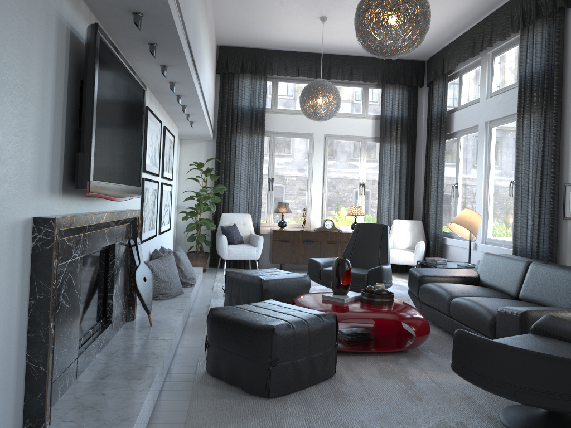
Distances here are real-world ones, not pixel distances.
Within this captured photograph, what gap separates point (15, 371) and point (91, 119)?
996 mm

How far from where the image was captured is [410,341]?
141 inches

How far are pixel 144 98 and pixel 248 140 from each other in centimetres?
417

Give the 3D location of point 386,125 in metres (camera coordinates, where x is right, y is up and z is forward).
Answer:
(1.55, 1.06, 7.58)

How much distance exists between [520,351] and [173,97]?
335cm

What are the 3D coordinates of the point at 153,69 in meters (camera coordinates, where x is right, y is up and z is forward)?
(-0.92, 0.86, 3.42)

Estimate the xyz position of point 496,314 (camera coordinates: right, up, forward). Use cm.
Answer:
(137, -78, 323)

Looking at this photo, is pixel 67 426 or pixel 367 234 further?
pixel 367 234

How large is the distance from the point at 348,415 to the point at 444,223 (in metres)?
5.24

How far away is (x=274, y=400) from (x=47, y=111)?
172 centimetres

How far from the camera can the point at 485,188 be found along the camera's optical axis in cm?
600

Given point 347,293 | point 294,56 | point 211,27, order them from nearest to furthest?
point 347,293 < point 211,27 < point 294,56

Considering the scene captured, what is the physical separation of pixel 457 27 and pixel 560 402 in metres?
5.29

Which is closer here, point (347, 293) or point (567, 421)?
point (567, 421)

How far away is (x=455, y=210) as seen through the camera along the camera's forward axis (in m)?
6.75

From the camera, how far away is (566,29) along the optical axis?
4.58 metres

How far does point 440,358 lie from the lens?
3286 millimetres

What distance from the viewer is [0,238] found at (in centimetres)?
154

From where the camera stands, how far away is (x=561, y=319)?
2.66 meters

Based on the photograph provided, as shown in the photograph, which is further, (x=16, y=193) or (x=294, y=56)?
(x=294, y=56)

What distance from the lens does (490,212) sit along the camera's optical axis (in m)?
5.89

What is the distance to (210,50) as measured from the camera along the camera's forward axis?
5755 millimetres

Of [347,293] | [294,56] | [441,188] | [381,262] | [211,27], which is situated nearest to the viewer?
[347,293]
